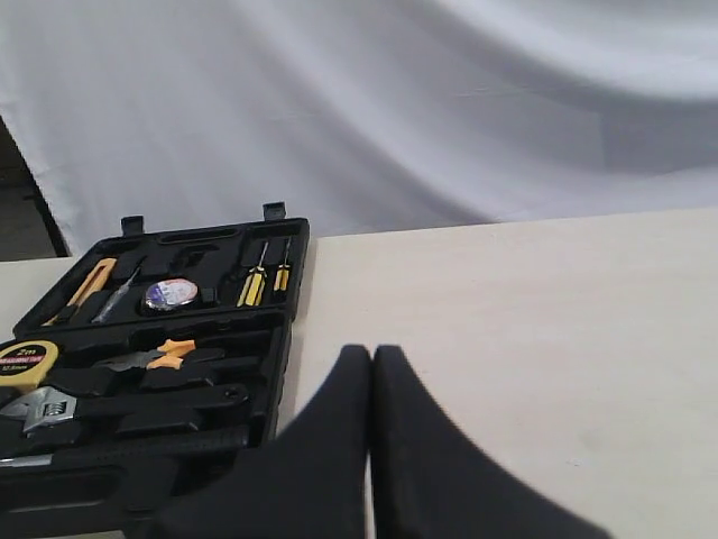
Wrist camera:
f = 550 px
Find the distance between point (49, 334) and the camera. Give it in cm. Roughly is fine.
52 centimeters.

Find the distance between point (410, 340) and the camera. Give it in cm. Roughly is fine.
49 centimeters.

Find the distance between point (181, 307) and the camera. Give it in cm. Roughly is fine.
55 centimeters.

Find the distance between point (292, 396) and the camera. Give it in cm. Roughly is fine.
44 centimeters.

